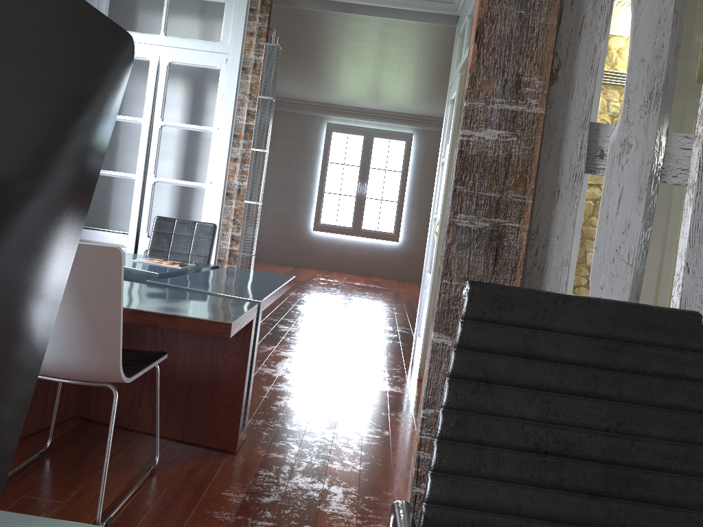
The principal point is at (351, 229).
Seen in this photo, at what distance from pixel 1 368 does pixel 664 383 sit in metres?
1.04

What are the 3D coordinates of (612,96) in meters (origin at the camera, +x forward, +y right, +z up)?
(4.81, 2.06, 1.05)

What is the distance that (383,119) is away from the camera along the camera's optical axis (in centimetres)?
1102

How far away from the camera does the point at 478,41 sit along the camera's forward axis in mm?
1344

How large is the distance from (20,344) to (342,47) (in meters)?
7.06

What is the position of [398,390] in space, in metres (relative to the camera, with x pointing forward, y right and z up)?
(3.98, 0.31, -1.05)

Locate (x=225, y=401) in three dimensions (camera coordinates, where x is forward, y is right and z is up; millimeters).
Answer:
(2664, -552, -755)

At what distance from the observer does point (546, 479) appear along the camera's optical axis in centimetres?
100

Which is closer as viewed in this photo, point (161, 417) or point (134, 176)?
point (161, 417)

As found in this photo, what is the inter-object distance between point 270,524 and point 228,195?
2.89 metres

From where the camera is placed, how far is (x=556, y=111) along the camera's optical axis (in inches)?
54.3

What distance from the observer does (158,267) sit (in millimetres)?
3461

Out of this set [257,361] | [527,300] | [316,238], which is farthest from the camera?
[316,238]

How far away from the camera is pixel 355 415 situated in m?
3.37

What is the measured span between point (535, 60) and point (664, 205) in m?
2.76

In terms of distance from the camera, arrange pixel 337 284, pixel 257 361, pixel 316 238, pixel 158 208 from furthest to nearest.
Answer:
pixel 316 238 → pixel 337 284 → pixel 158 208 → pixel 257 361

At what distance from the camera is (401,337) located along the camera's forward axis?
5.77 metres

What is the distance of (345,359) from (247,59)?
94.2 inches

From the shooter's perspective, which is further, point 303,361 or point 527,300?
point 303,361

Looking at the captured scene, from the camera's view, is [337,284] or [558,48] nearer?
[558,48]

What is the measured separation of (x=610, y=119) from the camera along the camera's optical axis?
4.82 m

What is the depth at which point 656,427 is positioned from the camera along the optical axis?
103cm

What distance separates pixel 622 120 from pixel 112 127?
125cm
